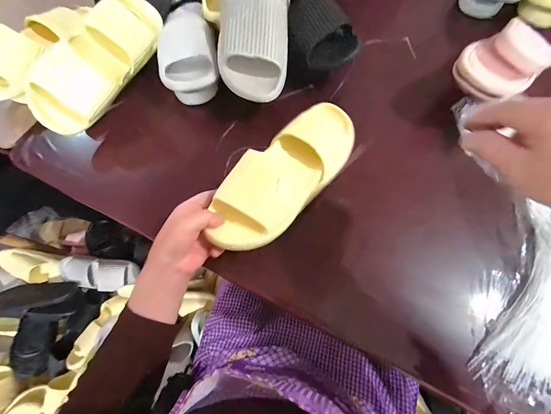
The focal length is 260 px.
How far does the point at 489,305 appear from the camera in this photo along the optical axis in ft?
1.199

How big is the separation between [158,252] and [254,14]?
0.384 metres

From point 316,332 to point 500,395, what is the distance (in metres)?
0.297

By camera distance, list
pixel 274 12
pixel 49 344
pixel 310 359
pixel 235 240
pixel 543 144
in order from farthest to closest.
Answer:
pixel 49 344
pixel 310 359
pixel 274 12
pixel 235 240
pixel 543 144

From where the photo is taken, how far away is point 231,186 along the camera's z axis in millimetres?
337

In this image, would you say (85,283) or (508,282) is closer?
(508,282)

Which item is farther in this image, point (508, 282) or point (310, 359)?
point (310, 359)

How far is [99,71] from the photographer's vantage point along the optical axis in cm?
44.3

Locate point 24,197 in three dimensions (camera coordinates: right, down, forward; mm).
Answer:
(-936, -35, 969)

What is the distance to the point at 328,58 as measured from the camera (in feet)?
1.579

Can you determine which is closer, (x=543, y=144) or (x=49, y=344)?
(x=543, y=144)

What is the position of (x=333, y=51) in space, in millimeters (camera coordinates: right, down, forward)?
(107, -284, 475)

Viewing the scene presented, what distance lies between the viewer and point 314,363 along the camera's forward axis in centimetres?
50.9

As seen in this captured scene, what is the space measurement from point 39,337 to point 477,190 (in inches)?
50.49

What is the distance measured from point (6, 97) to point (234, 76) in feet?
1.417

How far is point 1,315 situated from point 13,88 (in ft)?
2.636

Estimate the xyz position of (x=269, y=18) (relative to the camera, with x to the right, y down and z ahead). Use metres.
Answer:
(-0.009, -0.298, 0.412)

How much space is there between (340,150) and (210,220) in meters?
0.227

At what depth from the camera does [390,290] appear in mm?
513

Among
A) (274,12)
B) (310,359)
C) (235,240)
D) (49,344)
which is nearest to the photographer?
(235,240)

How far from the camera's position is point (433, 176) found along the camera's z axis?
19.85 inches

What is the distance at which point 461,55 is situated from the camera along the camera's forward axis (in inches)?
15.78

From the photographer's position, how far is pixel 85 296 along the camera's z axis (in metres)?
0.920
